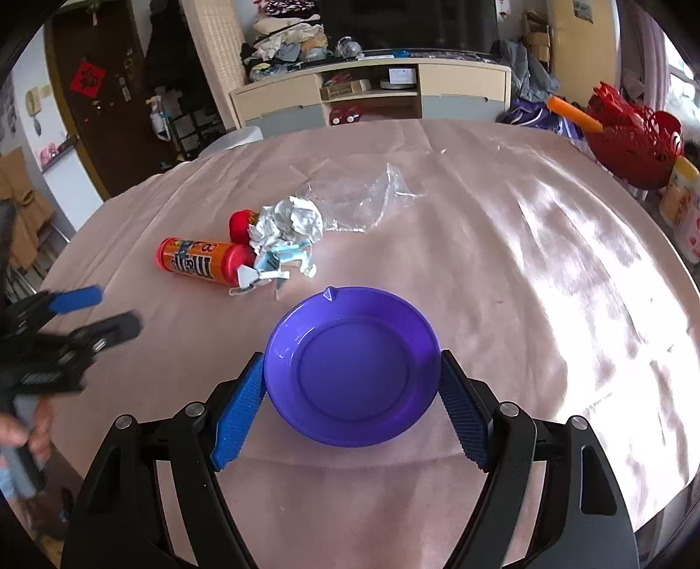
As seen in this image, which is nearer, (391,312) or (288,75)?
(391,312)

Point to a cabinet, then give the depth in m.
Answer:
[372,96], 1.157 m

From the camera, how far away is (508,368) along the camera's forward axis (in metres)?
0.113

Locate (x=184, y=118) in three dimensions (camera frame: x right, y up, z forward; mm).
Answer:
(-1255, 1293, 1460)

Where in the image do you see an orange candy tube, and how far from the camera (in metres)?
(201, 261), 0.163 metres

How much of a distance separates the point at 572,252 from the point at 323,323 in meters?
0.187

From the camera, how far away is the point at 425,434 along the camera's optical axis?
103 millimetres

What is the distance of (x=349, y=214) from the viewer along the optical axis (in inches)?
8.32

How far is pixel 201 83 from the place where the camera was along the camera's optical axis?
1236 millimetres

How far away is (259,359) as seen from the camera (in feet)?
0.367

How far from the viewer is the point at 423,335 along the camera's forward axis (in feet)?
0.392

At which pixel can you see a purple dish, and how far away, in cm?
(350, 342), 12.9 cm

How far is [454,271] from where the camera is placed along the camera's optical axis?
0.158m

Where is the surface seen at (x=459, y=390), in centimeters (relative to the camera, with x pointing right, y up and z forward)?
(4.2, -3.9, 9.1)

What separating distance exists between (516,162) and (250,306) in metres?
0.308

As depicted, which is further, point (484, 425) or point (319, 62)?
point (319, 62)

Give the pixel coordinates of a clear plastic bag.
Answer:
(359, 197)

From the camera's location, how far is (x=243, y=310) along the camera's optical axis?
0.164 metres

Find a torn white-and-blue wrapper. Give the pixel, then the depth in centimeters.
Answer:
[271, 267], 15.7 centimeters

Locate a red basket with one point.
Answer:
(630,136)

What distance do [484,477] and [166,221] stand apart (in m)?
0.382

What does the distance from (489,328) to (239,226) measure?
17.1 centimetres
